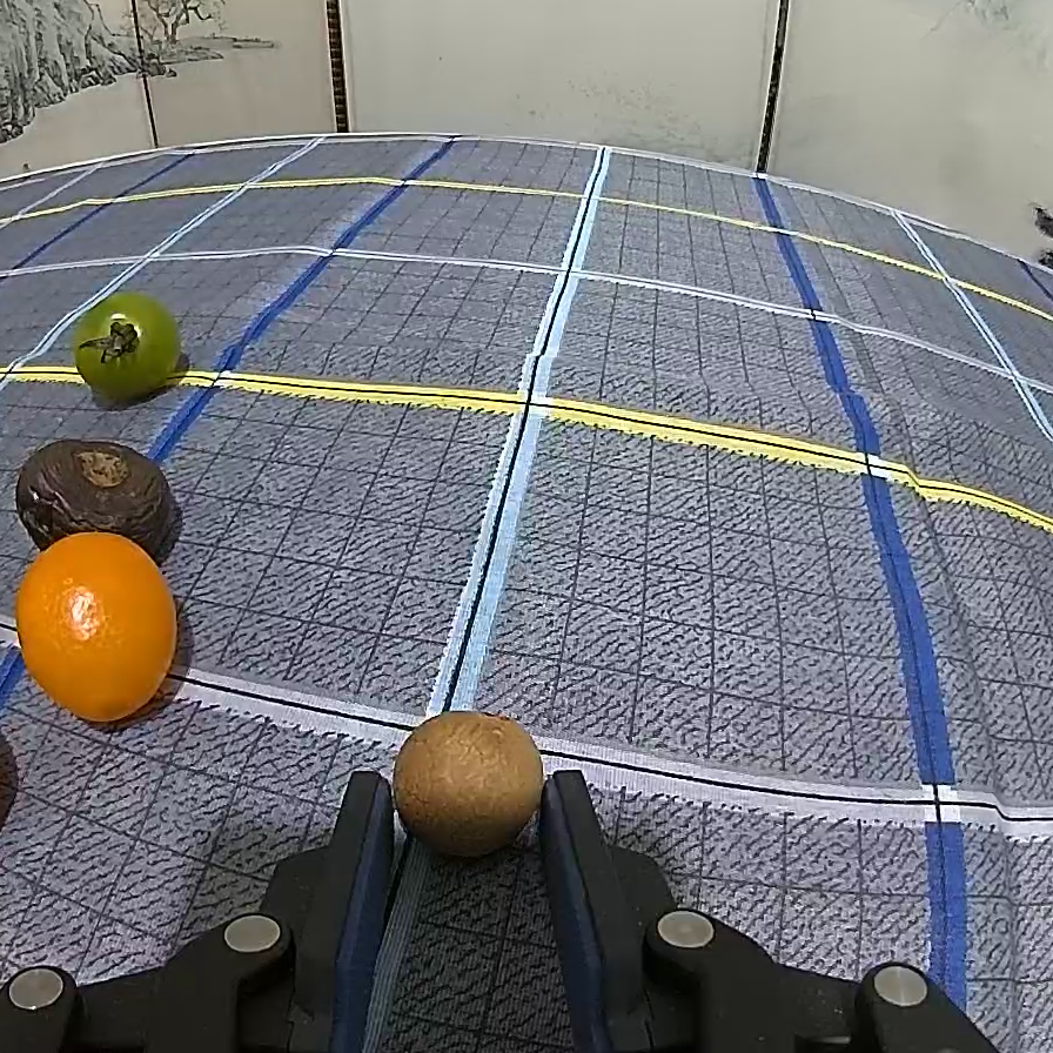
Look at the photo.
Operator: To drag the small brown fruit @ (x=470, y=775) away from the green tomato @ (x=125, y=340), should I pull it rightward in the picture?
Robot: Yes.
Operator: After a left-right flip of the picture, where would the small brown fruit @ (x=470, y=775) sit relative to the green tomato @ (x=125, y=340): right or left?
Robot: Left.
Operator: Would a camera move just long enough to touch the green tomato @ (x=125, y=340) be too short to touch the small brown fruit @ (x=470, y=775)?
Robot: No.
